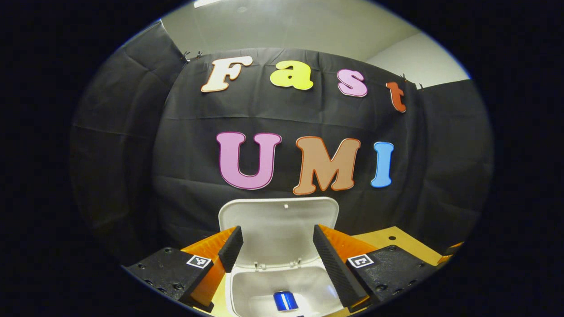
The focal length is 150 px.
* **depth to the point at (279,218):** 18 centimeters.
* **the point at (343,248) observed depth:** 9 centimeters.
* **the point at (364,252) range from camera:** 7 centimeters.
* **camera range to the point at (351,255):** 7 centimeters.
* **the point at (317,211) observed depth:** 19 centimeters.
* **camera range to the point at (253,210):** 17 centimeters.
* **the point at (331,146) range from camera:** 64 centimeters.
